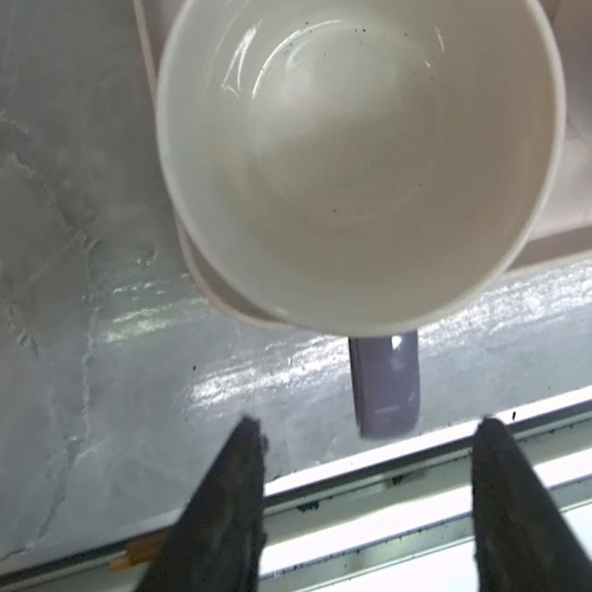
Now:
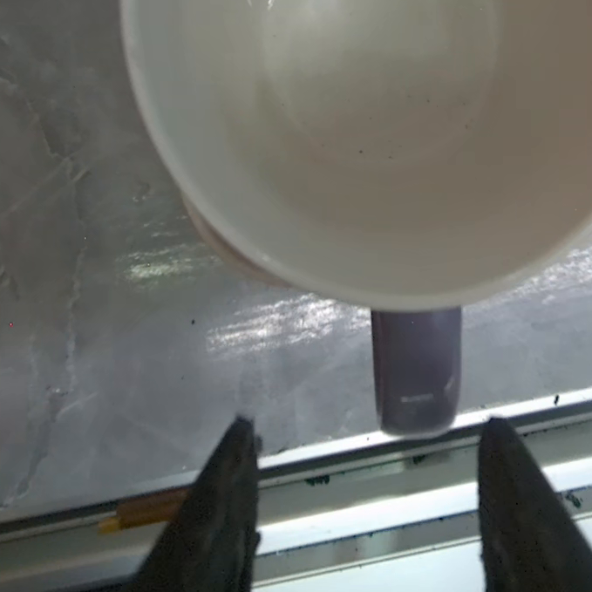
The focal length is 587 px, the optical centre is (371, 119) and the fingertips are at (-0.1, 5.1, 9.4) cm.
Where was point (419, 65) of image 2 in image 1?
[381, 135]
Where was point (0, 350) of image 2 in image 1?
[21, 406]
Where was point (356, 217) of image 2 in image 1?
[332, 268]
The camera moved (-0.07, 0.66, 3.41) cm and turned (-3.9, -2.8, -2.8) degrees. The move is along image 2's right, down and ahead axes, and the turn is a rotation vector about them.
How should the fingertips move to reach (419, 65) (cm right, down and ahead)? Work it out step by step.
Match in image 1: (381, 135)
Lens distortion: small, but non-square pixels can throw off triangulation
Estimated depth ≈ 16.8 cm
Right of the camera = (x − centre x) × depth ÷ focal length = (419 − 371) × 16.8 ÷ 587 = 1.4 cm
Down from the camera = (y − centre y) × depth ÷ focal length = (65 − 119) × 16.8 ÷ 587 = -1.5 cm
Offset = (right, down, depth) − fingertips = (1.4, -1.5, 16.8) − (-0.1, 5.1, 9.4) = (1.5, -6.6, 7.4) cm
Between the fingers? no
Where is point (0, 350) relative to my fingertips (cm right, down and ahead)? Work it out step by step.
Match in image 1: (21, 406)
Lens distortion: small
Corrected for the turn = (21, 406) rotated by (3.9, 2.8, 2.8) degrees = (56, 335)
Parallax in x = 56 − 0 = 56 px
Pixels from centre = 56 − 371 = -315 px
Depth = (focal length × move right − pixels from centre × move ahead) ÷ parallax = (587 × (-0.07) − (-315) × 3.41) ÷ 56 = (-41.09 − (-1074.15)) ÷ 56 = 1033.06 ÷ 56 = 18.4 cm
Right of the camera ≈ -11.6 cm
Down from the camera ≈ 6.8 cm
Offset = (right, down, depth) − fingertips = (-11.6, 6.8, 18.4) − (-0.1, 5.1, 9.4) = (-11.5, 1.7, 9.0) cm
Between the fingers? no
